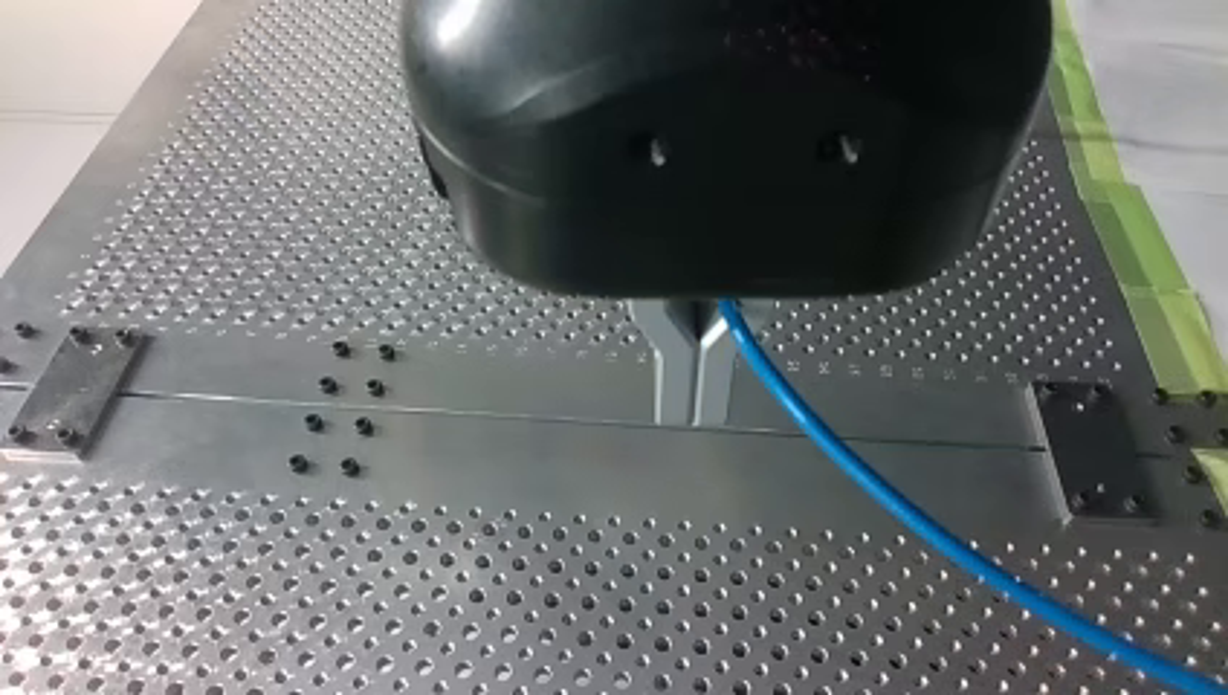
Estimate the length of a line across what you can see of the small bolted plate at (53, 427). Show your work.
True size ~ 9.9 cm
Edge pixels: (33, 461), (114, 330)
Size in the image = sqrt((114 - 33)**2 + (461 - 330)**2) = 154 px
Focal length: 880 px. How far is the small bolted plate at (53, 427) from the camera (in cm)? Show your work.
Depth = focal length * true size / size in the image = 880 * 9.9 / 154 = 56.6 cm
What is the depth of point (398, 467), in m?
0.52
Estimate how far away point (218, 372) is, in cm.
56.6
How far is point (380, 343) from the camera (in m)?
0.58
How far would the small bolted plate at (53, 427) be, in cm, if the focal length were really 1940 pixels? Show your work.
Depth = focal length * true size / size in the image = 1940 * 9.9 / 154 = 124.7 cm
